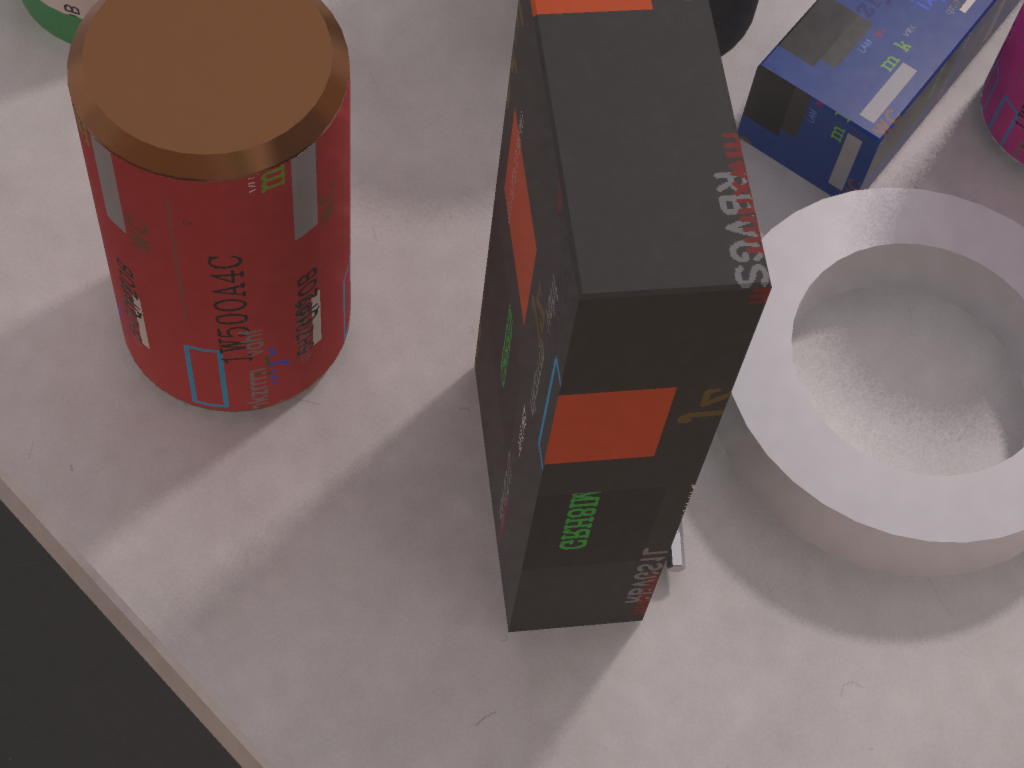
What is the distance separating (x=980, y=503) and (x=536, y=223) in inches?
6.97

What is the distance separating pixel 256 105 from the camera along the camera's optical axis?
0.414 metres

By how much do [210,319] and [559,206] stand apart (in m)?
0.144

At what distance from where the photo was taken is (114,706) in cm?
114.7

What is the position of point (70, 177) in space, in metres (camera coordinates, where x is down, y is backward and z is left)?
(-0.063, -0.546, 0.134)

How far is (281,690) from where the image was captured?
1.555 ft

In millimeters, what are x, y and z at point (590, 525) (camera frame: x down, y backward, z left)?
(34, -428, -19)

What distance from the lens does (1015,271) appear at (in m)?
0.527

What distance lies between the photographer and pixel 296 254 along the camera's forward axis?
44.9 centimetres

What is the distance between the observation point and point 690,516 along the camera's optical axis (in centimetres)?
50.8

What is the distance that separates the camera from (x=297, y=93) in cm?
41.7

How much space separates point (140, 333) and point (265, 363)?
0.035 meters

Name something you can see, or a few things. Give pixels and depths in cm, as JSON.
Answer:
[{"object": "box", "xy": [610, 299], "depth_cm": 33.5}]

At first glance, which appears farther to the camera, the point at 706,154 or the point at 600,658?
the point at 600,658

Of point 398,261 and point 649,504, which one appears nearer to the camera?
point 649,504

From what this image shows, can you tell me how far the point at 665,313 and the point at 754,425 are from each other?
16.0 cm

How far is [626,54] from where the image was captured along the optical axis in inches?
14.24
